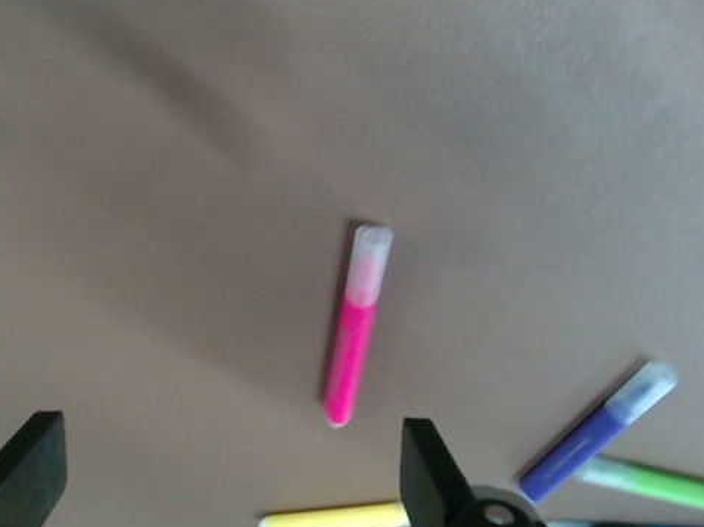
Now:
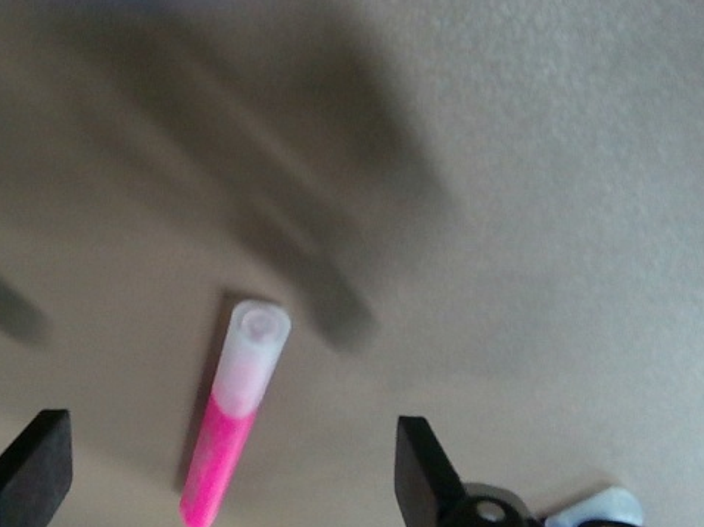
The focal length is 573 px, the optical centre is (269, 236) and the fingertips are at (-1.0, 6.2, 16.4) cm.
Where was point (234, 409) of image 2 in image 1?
[362, 301]
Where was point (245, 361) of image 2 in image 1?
[367, 260]
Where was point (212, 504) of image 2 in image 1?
[349, 392]
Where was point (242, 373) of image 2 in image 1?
[365, 270]
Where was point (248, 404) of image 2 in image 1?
[371, 294]
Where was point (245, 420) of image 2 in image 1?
[369, 308]
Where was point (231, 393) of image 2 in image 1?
[359, 289]
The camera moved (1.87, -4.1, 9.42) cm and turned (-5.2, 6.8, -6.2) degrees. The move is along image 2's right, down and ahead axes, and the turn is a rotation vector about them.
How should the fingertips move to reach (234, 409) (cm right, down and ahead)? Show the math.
Same point in image 1: (362, 301)
Lens distortion: small
Corrected for the turn = (362, 301) rotated by (5.2, -6.8, 6.2) degrees = (288, 254)
Shift in y = 254 − 409 = -155 px
Pixels from centre = 254 − 236 = 18 px
Depth = (focal length × move down − pixels from centre × move ahead) ÷ shift = (573 × (-4.1) − 18 × 9.42) ÷ (-155) = (-2349.3 − 169.56) ÷ (-155) = -2518.86 ÷ (-155) = 16.3 cm
Right of the camera = (x − centre x) × depth ÷ focal length = (234 − 269) × 16.3 ÷ 573 = -1.0 cm
Down from the camera = (y − centre y) × depth ÷ focal length = (409 − 236) × 16.3 ÷ 573 = 4.9 cm
Offset = (right, down, depth) − fingertips = (-1.0, 4.9, 16.3) − (-1.0, 6.2, 16.4) = (0.0, -1.3, -0.1) cm
If I closed now, would that point be between the fingertips? maybe
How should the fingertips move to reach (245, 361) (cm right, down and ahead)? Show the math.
Same point in image 1: (367, 260)
Lens distortion: small
Corrected for the turn = (367, 260) rotated by (5.2, -6.8, 6.2) degrees = (298, 215)
Shift in y = 215 − 361 = -146 px
Pixels from centre = 215 − 236 = -21 px
Depth = (focal length × move down − pixels from centre × move ahead) ÷ shift = (573 × (-4.1) − (-21) × 9.42) ÷ (-146) = (-2349.3 − (-197.82)) ÷ (-146) = -2151.48 ÷ (-146) = 14.7 cm
Right of the camera = (x − centre x) × depth ÷ focal length = (245 − 269) × 14.7 ÷ 573 = -0.6 cm
Down from the camera = (y − centre y) × depth ÷ focal length = (361 − 236) × 14.7 ÷ 573 = 3.2 cm
Offset = (right, down, depth) − fingertips = (-0.6, 3.2, 14.7) − (-1.0, 6.2, 16.4) = (0.4, -3.0, -1.7) cm
If I closed now, would that point be between the fingertips? no
